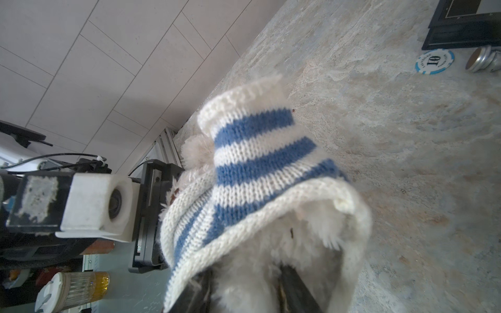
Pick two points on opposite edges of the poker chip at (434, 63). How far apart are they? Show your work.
Real size ≈ 3.8 cm
Endpoints: (431, 50), (437, 73)
Apparent size = √((437 − 431)² + (73 − 50)²) = 24 px
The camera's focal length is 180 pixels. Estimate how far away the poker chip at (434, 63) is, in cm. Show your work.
Distance from the camera = focal length × real size ÷ apparent size = 180 × 3.8 ÷ 24 = 28.5 cm
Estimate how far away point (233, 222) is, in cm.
7.0
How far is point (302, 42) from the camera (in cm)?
42.6
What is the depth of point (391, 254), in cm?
23.2
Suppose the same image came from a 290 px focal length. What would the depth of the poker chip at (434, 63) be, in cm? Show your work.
Distance from the camera = focal length × real size ÷ apparent size = 290 × 3.8 ÷ 24 = 45.9 cm
